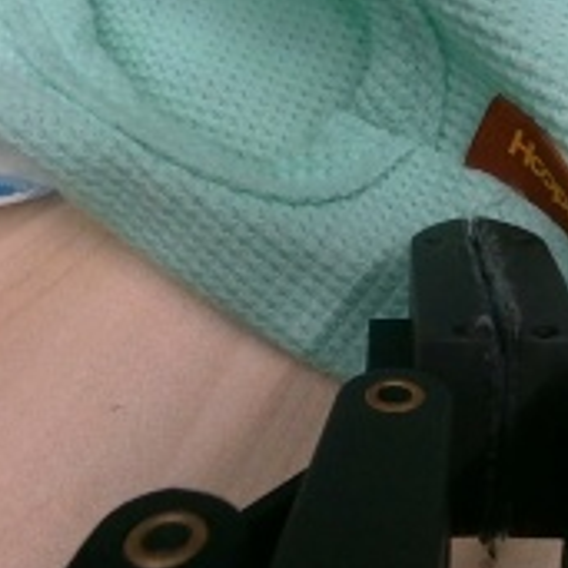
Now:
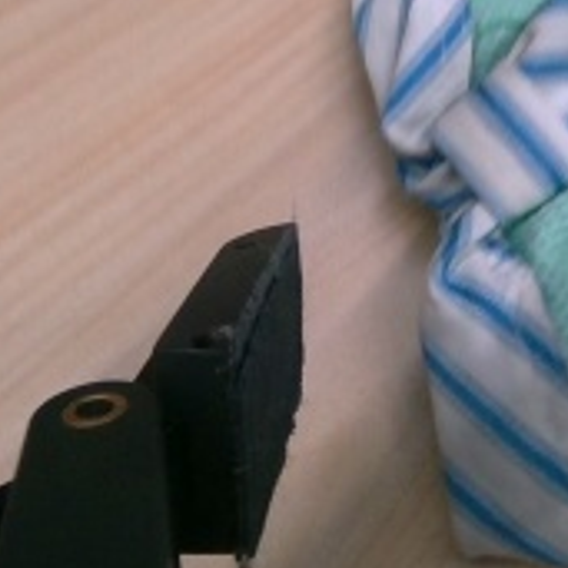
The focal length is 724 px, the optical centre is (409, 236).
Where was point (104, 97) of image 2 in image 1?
out of view
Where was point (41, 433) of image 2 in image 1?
on the gripper
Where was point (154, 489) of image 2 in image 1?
on the gripper
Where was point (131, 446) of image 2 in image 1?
on the gripper
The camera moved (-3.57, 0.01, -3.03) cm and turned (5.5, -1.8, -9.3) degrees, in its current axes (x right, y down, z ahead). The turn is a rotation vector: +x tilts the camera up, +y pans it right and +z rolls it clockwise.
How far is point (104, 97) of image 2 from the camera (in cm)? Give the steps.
Same point in image 1: out of view, so can't triangulate
Depth ~ 16.5 cm
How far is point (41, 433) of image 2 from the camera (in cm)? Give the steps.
Same point in image 1: it moves with the camera, so can't triangulate
Depth ~ 6.5 cm
